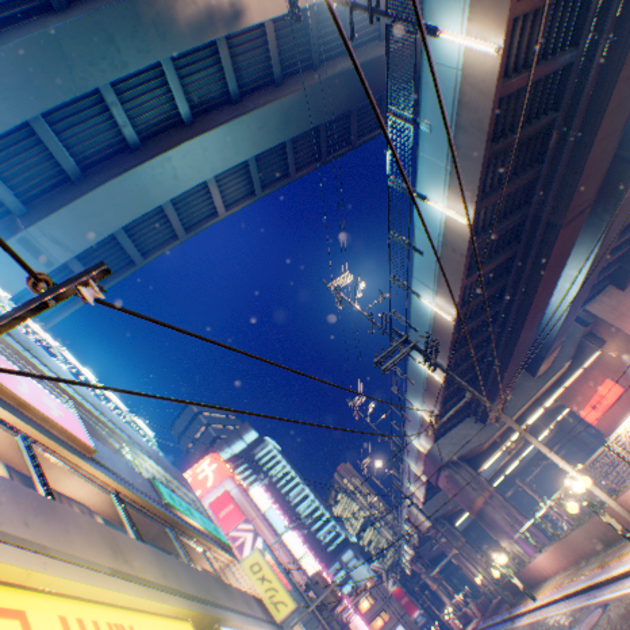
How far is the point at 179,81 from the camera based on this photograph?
21.3 meters

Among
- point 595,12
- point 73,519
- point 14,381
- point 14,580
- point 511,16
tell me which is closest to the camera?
point 14,580

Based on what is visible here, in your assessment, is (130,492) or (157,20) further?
(157,20)

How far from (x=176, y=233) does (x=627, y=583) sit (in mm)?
25089

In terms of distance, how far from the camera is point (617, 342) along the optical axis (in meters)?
31.3

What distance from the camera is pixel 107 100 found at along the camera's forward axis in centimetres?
1997

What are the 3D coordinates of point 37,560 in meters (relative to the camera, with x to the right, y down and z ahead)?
(-2.86, 2.57, 4.50)

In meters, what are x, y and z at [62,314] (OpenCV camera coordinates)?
(-13.20, 0.14, 24.09)

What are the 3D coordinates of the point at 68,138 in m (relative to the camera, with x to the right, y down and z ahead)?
(-10.42, -7.39, 20.17)

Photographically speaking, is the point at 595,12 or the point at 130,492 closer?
the point at 130,492

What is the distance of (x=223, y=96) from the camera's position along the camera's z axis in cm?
2329

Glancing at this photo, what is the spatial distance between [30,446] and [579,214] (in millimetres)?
18079

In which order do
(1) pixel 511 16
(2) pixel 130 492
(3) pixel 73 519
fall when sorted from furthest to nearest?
(1) pixel 511 16 > (2) pixel 130 492 > (3) pixel 73 519

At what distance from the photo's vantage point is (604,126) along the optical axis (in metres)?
13.1

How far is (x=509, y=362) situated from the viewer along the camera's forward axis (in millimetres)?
22272

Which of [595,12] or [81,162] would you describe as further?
[81,162]

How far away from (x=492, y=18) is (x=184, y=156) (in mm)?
15440

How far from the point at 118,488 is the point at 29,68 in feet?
51.3

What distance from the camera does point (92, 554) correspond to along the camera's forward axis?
18.6ft

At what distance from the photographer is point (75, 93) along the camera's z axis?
18083 millimetres

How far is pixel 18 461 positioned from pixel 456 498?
26943 millimetres

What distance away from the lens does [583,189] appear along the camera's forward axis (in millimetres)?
14930

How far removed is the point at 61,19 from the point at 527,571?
3118 cm
